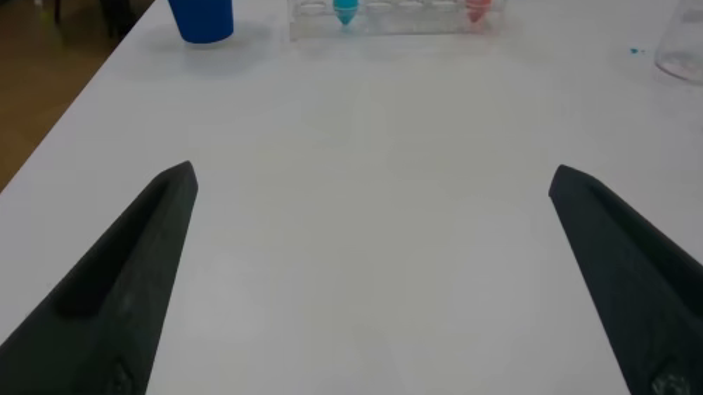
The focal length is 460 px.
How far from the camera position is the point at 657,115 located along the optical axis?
39.6 cm

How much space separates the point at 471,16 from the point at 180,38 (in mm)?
328

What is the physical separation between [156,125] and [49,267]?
15.4cm

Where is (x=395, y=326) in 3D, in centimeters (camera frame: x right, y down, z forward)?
(2.4, 7.1, 25.0)

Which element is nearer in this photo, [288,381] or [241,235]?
[288,381]

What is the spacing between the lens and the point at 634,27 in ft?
1.727

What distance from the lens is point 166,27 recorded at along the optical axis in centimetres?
53.3

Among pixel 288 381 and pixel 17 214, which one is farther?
pixel 17 214

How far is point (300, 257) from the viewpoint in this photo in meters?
0.285

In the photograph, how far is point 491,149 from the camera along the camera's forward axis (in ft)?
1.190

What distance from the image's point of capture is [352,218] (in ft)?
1.014

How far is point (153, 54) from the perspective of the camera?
1.592ft

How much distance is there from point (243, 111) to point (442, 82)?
189 millimetres

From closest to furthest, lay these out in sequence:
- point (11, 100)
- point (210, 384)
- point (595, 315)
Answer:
point (210, 384)
point (595, 315)
point (11, 100)

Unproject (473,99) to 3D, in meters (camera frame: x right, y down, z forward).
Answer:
(0.111, -0.090, 0.417)

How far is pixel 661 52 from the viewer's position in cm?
45.0

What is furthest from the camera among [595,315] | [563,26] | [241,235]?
[563,26]

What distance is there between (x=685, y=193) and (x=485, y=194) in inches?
5.58

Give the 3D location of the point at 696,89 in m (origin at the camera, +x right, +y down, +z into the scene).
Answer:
(0.321, -0.101, 0.428)

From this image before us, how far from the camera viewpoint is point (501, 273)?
27.6 centimetres

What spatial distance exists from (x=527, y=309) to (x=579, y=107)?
0.755 ft

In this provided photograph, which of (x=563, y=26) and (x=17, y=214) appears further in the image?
(x=563, y=26)

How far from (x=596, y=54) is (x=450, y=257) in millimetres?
334
